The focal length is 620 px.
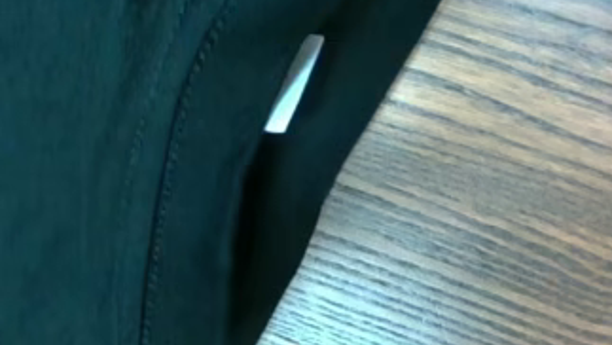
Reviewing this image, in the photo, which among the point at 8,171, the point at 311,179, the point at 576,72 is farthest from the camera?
the point at 8,171

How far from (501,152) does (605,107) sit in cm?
2.9

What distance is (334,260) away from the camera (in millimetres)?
191

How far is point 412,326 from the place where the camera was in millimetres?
191

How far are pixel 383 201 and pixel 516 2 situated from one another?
0.07m

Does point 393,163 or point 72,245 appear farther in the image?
point 72,245

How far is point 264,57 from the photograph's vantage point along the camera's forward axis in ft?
0.58

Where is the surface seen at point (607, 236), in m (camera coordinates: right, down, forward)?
(0.084, 0.018, 0.172)

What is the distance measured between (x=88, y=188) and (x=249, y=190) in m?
0.06

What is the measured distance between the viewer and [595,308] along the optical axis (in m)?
0.18

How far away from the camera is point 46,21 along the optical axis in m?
0.19

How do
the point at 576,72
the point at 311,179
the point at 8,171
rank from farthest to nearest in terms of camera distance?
1. the point at 8,171
2. the point at 311,179
3. the point at 576,72

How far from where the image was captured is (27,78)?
0.649 feet

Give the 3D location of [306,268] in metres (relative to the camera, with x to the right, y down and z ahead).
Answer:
(0.000, 0.030, 0.194)

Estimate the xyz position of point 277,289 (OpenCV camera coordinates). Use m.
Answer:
(-0.009, 0.038, 0.197)

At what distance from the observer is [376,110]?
177 millimetres

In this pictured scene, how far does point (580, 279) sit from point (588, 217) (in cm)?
1.9

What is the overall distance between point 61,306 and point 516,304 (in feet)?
0.50

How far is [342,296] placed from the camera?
193 mm

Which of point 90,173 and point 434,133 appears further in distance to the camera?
point 90,173

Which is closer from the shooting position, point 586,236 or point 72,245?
point 586,236

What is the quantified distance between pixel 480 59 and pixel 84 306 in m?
0.15

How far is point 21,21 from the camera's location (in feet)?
0.64
